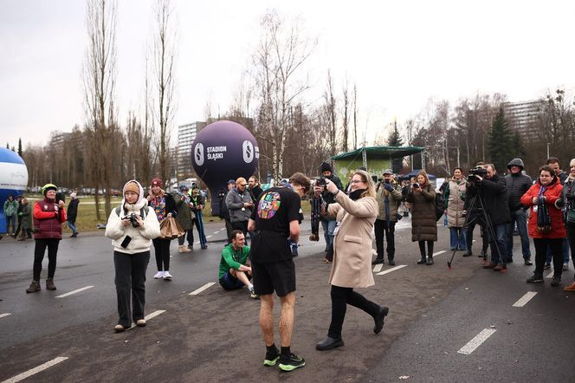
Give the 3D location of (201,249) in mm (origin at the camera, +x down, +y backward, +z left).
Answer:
(1642, -12883, 2457)

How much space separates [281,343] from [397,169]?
110 feet

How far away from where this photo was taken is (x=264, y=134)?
124 feet

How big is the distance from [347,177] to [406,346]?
25522mm

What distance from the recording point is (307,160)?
156 ft

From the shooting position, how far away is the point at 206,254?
11859mm

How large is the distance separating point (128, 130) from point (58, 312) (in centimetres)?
4843

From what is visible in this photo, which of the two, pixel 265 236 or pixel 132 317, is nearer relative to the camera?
pixel 265 236

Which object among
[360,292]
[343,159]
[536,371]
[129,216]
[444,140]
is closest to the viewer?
[536,371]

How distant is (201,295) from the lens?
7.26 metres

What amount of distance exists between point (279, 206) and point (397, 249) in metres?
8.15

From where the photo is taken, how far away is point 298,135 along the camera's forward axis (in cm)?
4134

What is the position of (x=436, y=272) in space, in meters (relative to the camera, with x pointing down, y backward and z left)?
(1.50, -8.39, -2.77)

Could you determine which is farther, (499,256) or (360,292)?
(499,256)

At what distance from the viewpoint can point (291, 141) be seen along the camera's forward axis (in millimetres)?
39781

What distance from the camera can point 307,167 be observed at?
152ft

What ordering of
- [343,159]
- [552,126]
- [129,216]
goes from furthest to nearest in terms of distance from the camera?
[552,126], [343,159], [129,216]

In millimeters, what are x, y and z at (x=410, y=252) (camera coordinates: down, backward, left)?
(1487, -11008, -3006)

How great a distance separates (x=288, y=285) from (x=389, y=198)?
19.0 ft

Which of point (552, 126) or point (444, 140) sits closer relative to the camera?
point (552, 126)

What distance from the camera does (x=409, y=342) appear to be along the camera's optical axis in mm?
4707

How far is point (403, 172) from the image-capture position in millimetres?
70938

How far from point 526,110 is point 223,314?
8126 cm
